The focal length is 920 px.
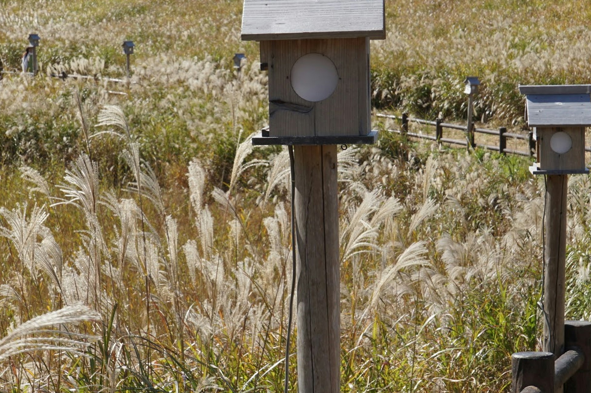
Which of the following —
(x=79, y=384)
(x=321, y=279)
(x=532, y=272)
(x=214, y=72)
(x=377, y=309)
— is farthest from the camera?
(x=214, y=72)

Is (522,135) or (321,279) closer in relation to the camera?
(321,279)

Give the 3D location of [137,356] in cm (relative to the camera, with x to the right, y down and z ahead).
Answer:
(-54, 55, 318)

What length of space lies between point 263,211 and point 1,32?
23.8 meters

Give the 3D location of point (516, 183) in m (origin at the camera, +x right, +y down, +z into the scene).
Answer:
(2.88, -0.18, 12.01)

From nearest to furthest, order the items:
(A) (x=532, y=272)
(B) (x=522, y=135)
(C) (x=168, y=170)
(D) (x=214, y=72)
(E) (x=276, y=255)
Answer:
(E) (x=276, y=255)
(A) (x=532, y=272)
(C) (x=168, y=170)
(B) (x=522, y=135)
(D) (x=214, y=72)

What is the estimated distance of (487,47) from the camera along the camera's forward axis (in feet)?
77.1

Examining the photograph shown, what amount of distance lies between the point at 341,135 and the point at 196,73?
1647 centimetres

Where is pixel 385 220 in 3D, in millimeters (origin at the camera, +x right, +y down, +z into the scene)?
(495, 129, 5066)

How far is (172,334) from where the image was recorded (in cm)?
400

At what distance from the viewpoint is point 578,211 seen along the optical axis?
1007 centimetres

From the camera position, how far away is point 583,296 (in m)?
6.94

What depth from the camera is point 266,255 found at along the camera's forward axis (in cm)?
673

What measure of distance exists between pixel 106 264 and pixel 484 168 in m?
8.20

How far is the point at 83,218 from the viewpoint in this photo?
26.4 ft

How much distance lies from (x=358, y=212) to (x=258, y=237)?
166 inches

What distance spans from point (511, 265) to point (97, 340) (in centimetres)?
394

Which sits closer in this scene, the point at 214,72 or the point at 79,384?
the point at 79,384

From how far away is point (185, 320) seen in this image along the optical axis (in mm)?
3651

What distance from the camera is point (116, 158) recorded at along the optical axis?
11935 millimetres

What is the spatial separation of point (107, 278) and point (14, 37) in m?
26.8

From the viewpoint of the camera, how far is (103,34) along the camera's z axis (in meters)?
31.6

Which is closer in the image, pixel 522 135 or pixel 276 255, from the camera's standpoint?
pixel 276 255
